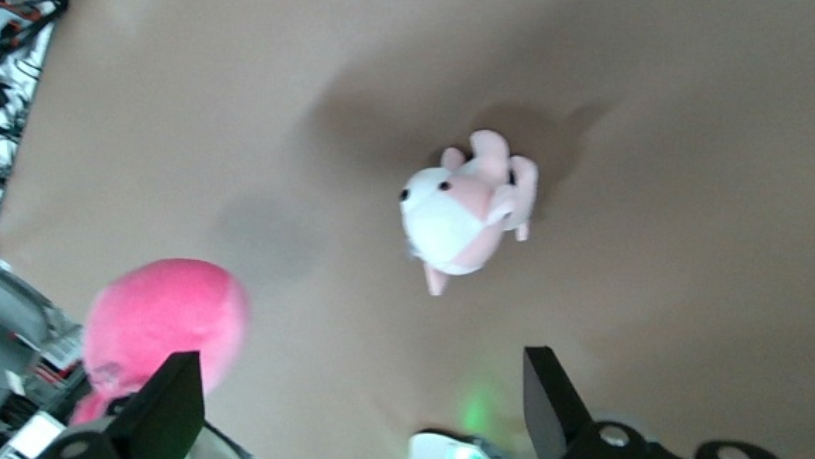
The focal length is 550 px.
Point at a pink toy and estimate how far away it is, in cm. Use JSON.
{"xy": [461, 205], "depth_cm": 54.4}
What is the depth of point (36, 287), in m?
1.358
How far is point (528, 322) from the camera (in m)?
0.798
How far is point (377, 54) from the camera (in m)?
0.639
